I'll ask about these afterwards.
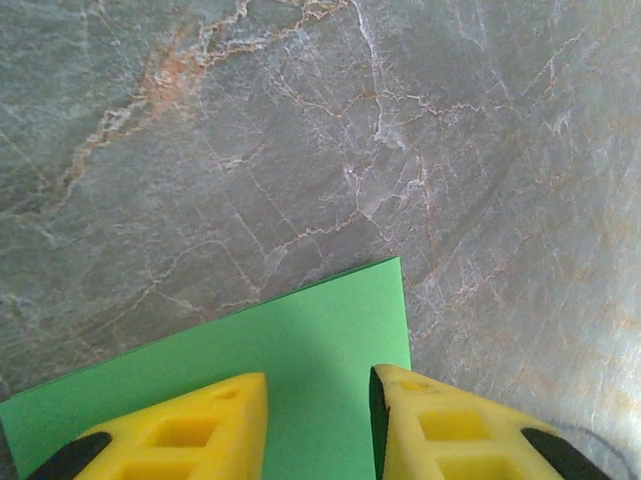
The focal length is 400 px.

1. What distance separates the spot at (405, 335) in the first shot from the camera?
Approx. 12.8cm.
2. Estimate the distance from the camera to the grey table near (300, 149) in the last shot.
Approx. 10.2cm.
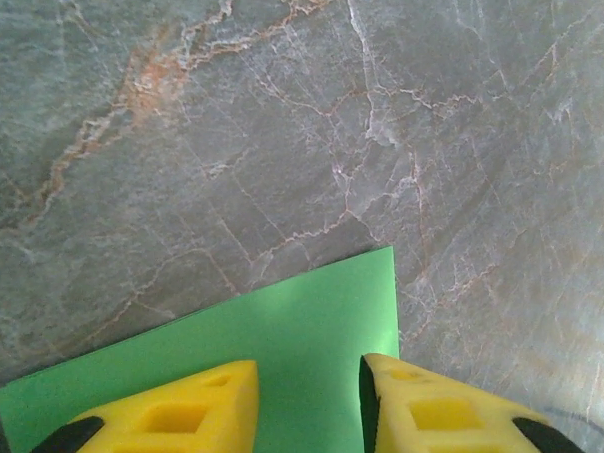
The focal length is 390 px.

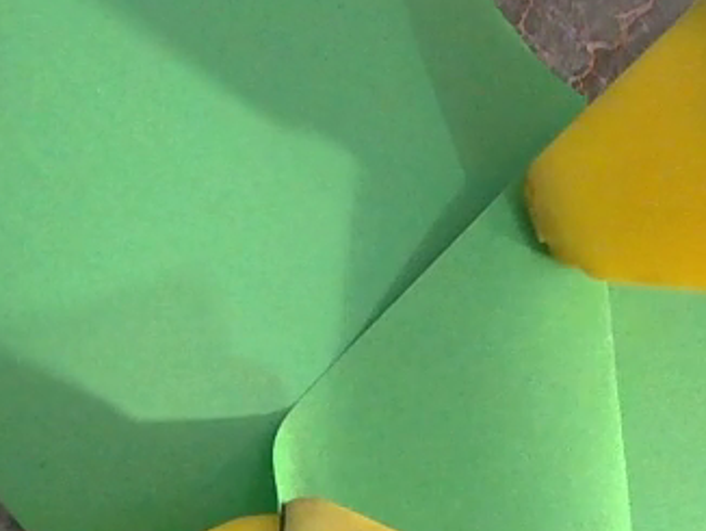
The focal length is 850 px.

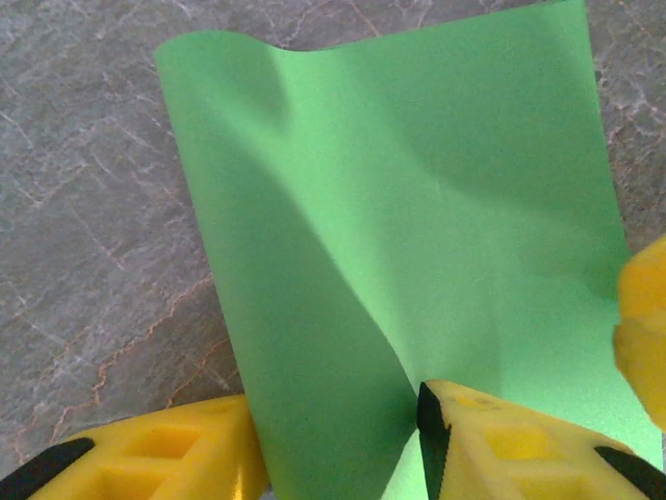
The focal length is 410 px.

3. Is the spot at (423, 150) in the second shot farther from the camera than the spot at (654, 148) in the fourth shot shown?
Yes.
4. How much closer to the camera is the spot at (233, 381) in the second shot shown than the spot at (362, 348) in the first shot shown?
3.8cm.
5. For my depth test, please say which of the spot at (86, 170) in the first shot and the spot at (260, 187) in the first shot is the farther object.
The spot at (260, 187) in the first shot.
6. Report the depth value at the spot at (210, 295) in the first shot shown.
Approx. 8.7cm.
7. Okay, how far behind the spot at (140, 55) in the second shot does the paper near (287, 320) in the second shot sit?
Approx. 2.3cm.
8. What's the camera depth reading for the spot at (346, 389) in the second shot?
Approx. 11.3cm.
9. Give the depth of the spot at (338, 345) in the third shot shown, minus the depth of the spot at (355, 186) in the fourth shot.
2.0cm.
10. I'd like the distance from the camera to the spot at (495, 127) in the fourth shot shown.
Approx. 8.8cm.
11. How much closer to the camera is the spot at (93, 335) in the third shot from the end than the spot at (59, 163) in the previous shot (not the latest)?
2.0cm.
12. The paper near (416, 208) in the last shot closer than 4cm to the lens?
No.
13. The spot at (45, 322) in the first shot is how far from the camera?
Approx. 6.8cm.
